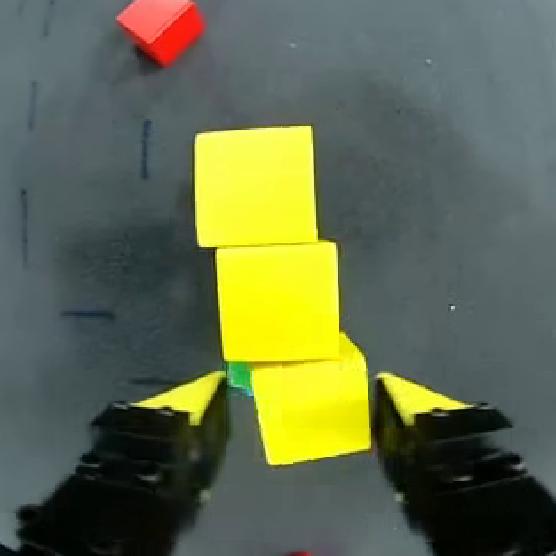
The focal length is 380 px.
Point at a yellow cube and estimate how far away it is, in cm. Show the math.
Pixel: (253, 171)
Edges: (196, 189), (313, 184)
Apparent size = sqrt((313 - 196)^2 + (189 - 184)^2) = 117 px
True size: about 3.0 cm
Depth = focal length * true size / apparent size = 380 * 3.0 / 117 = 9.7 cm
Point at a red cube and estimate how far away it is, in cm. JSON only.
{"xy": [162, 20], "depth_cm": 15.3}
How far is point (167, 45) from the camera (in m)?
0.166
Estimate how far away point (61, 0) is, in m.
0.179
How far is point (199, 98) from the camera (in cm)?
18.2
